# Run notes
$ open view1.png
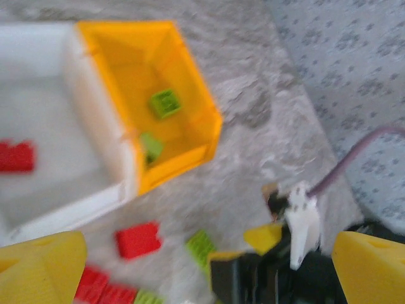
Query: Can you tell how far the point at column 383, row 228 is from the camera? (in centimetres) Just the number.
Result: 15.4
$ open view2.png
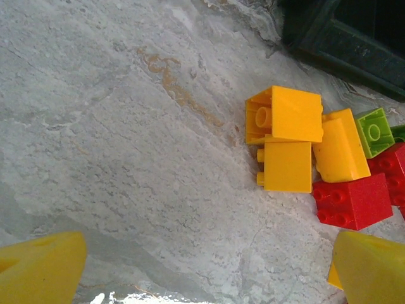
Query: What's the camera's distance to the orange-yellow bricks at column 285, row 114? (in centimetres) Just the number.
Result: 14.8
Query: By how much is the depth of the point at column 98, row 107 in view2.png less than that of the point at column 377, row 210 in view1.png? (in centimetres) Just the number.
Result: 46.0
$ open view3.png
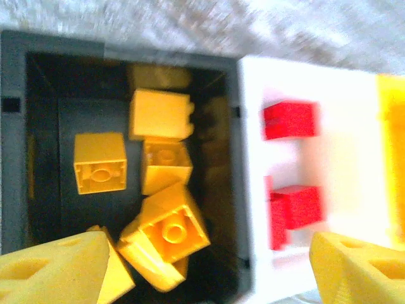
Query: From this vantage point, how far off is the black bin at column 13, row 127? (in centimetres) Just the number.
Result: 10.7
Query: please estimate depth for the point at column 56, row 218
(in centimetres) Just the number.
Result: 16.7
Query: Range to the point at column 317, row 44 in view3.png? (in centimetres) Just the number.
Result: 28.5
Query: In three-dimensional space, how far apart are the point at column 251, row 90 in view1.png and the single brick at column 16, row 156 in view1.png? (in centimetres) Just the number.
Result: 38.2
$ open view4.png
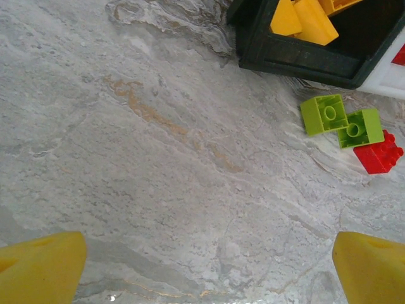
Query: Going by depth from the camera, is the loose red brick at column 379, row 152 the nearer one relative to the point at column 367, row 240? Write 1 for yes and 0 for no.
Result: 0
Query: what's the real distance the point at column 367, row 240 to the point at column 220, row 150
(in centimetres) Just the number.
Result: 13.0
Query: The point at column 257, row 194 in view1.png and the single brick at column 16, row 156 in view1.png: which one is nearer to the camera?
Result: single brick at column 16, row 156 in view1.png
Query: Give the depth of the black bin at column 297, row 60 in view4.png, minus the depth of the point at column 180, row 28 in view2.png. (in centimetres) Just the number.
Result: 3.2
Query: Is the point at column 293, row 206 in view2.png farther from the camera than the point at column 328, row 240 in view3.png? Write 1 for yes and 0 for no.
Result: 1
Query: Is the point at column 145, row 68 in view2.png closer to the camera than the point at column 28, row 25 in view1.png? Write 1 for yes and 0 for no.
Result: 1
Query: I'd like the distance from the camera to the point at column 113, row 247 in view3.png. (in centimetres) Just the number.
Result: 16.1
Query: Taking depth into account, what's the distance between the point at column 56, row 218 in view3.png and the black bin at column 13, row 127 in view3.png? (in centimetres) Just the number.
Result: 8.4
